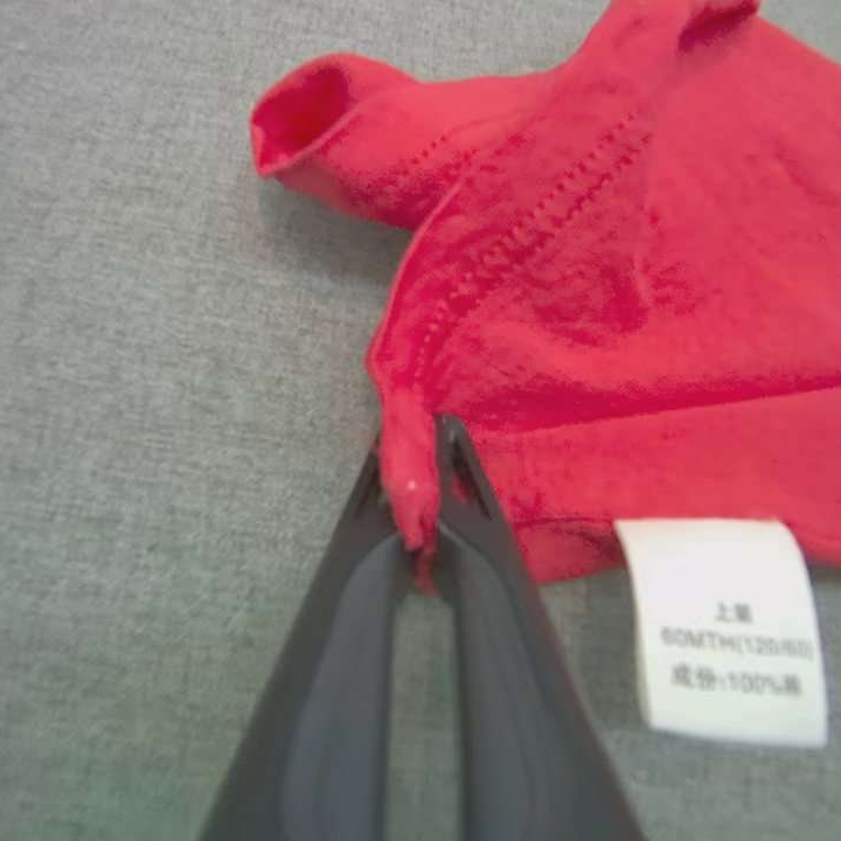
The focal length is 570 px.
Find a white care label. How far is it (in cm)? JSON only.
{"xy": [728, 631], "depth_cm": 7.6}
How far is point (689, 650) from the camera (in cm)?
7.5
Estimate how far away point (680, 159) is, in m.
0.117
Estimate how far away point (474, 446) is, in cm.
10.0
